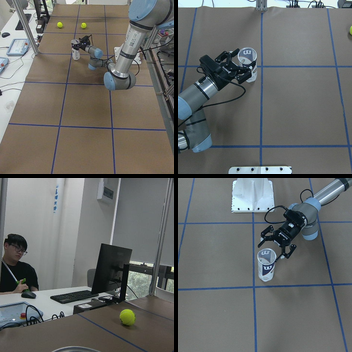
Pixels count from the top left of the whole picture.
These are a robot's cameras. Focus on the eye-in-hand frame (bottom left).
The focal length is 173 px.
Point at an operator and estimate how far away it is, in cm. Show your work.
Position in the image: (16, 267)
Edges: (19, 235), (19, 293)
Apparent span = 293 - 235 = 58 px
Real span ≈ 49.5 cm
Depth = focal length · real span / apparent span = 173 · 49.5 / 58 = 147.6 cm
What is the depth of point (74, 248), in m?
2.471
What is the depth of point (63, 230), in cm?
261.9
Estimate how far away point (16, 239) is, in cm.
143.6
